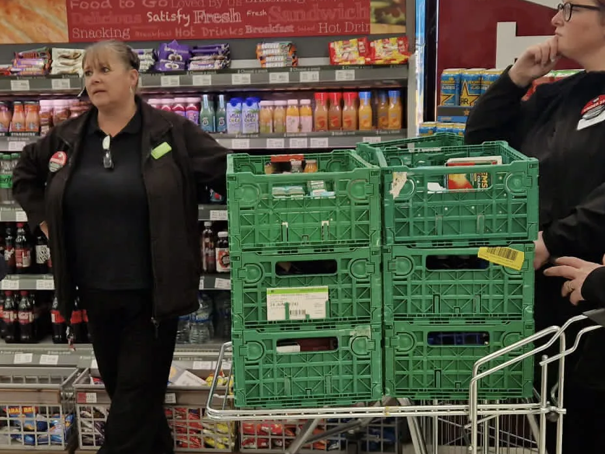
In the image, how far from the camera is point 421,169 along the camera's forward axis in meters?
1.83

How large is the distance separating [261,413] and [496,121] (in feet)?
4.94

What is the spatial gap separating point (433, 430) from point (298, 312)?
39.1 inches

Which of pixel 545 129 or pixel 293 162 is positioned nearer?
pixel 545 129

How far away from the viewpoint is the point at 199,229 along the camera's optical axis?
396 centimetres

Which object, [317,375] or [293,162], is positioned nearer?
[317,375]

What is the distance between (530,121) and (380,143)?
52 cm

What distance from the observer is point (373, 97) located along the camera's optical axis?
4.04 metres

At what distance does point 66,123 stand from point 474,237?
2129 mm

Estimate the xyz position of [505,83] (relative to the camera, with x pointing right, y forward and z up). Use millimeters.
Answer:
(686, 2800, 485)

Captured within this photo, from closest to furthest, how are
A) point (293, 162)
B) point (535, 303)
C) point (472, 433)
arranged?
point (472, 433) < point (535, 303) < point (293, 162)

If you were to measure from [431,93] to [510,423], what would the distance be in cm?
160

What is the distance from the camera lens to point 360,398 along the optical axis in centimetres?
188

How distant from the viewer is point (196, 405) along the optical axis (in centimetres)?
379

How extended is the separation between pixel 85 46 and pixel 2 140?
651 mm

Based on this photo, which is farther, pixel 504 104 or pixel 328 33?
pixel 328 33

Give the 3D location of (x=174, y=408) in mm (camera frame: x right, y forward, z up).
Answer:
(-592, 3796, -836)

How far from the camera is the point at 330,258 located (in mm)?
1843

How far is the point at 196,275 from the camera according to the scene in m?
3.35

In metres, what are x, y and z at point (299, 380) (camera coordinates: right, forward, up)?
(-0.01, 1.85, -0.35)

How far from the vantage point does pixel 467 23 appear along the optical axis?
3.75m

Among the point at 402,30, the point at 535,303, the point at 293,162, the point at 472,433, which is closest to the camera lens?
the point at 472,433

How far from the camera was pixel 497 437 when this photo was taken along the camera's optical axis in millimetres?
2348
